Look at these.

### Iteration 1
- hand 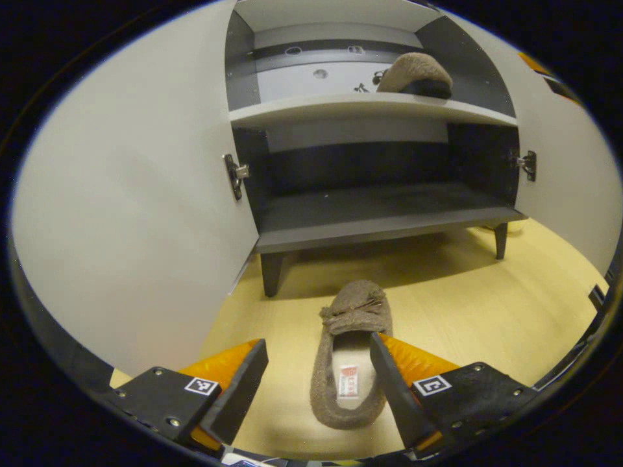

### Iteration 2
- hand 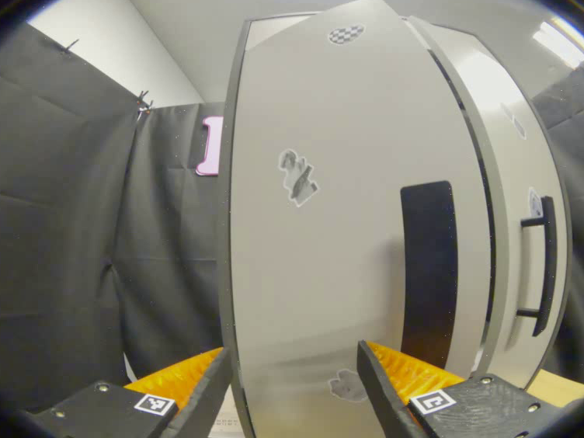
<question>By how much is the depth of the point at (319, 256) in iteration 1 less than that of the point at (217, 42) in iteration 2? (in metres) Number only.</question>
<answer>1.124</answer>
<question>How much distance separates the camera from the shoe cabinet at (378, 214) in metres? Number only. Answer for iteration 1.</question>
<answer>0.310</answer>
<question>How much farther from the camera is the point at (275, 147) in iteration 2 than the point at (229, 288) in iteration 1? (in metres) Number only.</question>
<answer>0.081</answer>
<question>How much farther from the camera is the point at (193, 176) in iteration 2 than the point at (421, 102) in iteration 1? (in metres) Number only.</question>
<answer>0.712</answer>
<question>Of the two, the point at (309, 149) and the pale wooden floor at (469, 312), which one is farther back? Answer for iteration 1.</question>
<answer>point at (309, 149)</answer>
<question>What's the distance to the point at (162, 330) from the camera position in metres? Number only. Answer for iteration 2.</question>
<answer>0.730</answer>
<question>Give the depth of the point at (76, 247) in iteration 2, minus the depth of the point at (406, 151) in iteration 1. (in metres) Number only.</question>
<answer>0.133</answer>
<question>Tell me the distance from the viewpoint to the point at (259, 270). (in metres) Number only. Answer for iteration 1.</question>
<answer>0.421</answer>
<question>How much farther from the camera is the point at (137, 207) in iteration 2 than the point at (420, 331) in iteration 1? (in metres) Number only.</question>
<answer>0.596</answer>
